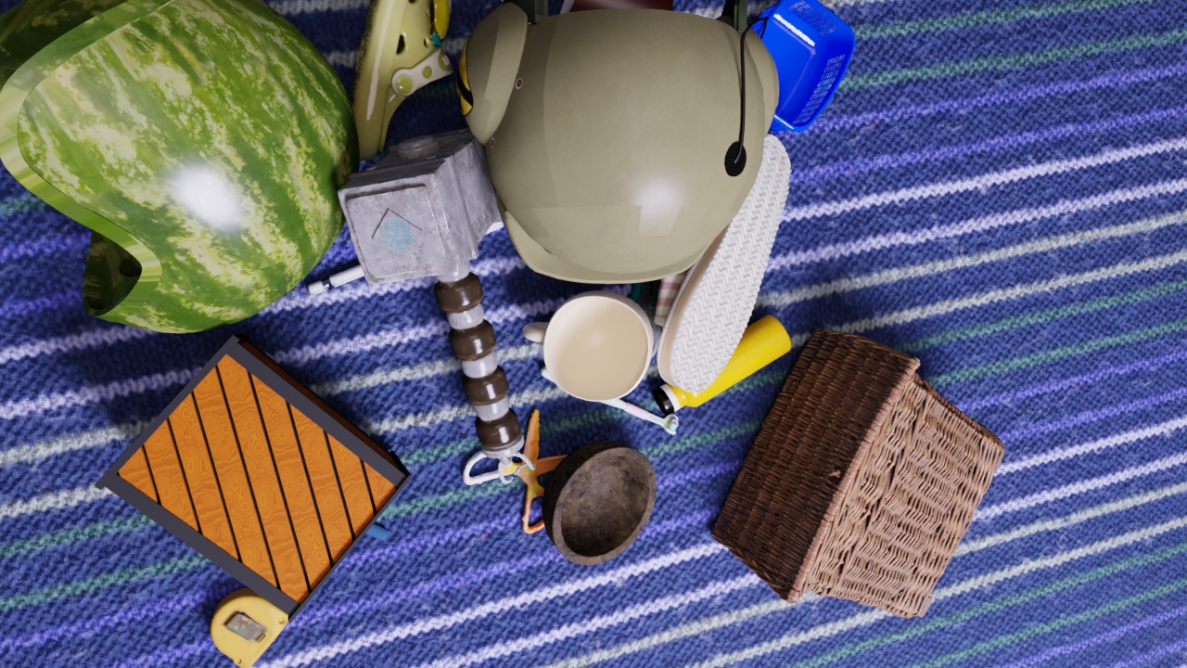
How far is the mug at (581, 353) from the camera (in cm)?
78.7
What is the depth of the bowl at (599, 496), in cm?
82.4
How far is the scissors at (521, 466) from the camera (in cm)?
83.3
